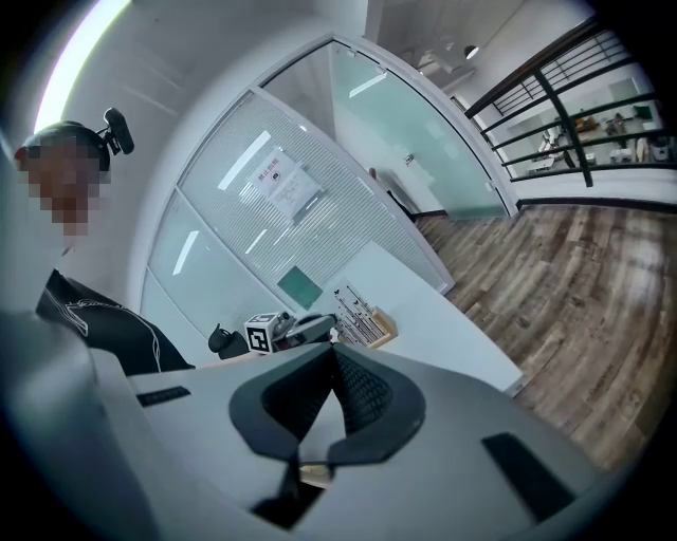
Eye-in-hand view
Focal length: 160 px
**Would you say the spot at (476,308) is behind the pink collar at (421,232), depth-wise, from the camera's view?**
I'd need a view that shows the pink collar, and this one doesn't.

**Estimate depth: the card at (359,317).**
29.4 centimeters from the camera.

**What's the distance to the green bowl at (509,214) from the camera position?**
I can't see the green bowl here.

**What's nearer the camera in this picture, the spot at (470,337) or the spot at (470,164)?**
The nearer one is the spot at (470,337).

